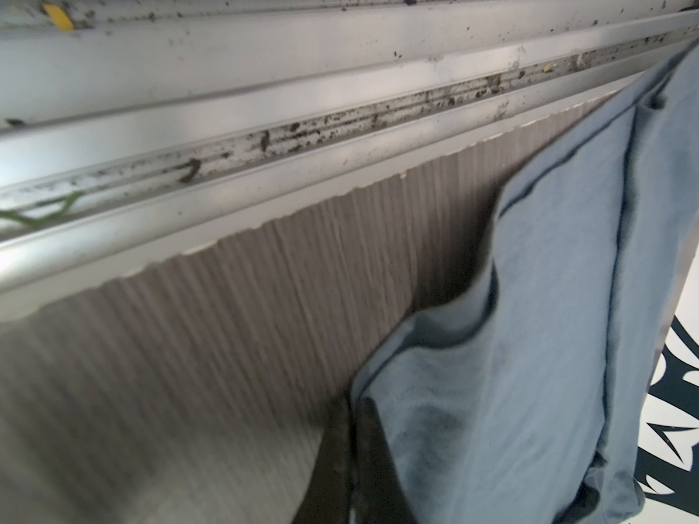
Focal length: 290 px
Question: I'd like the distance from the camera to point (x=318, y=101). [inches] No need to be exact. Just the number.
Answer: 3

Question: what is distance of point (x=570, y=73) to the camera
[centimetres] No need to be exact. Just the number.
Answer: 15

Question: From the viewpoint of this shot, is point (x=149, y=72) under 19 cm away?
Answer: yes

